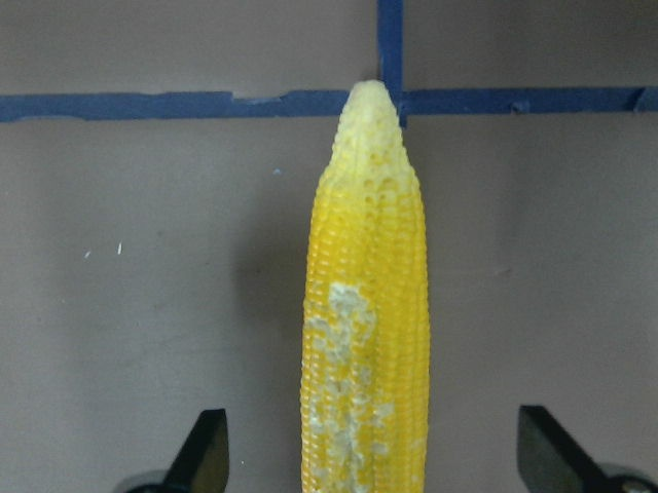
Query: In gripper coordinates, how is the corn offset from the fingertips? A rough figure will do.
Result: left by 0cm, then up by 3cm, then forward by 0cm
